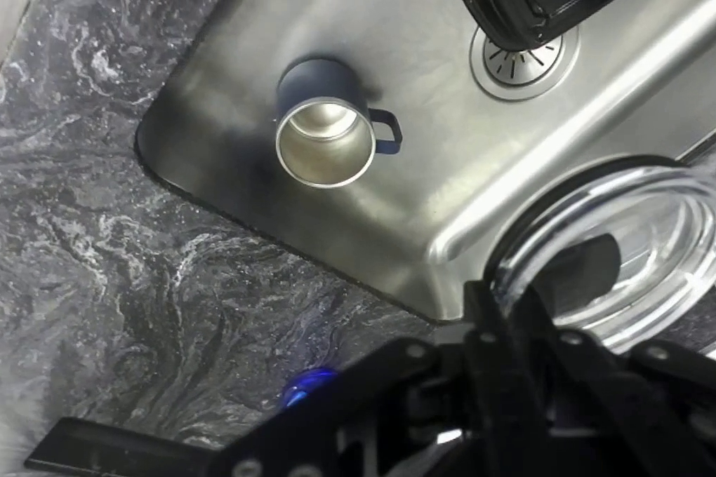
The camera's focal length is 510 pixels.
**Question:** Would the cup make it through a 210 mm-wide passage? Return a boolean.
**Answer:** true

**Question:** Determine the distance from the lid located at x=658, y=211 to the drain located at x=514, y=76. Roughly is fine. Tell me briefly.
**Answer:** Roughly 419 mm in a straight line.

